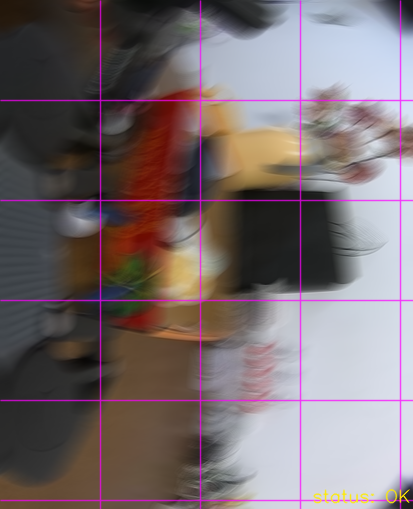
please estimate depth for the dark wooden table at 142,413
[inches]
10.8 inches

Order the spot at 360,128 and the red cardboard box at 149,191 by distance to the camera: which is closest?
the red cardboard box at 149,191

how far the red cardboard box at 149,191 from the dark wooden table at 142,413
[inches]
11.4 inches

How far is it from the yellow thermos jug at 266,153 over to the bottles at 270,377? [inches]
20.5 inches

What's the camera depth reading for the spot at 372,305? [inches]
18.7 inches

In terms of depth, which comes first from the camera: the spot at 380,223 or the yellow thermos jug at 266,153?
the yellow thermos jug at 266,153

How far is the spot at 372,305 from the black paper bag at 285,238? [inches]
12.7 inches

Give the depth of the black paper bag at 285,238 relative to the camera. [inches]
20.7 inches

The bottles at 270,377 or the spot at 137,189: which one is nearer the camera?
the spot at 137,189

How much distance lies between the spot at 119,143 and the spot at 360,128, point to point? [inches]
34.5 inches

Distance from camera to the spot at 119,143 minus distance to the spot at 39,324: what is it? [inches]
7.6 inches

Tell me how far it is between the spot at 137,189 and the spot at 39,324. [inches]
8.5 inches

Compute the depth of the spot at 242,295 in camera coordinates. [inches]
20.4 inches

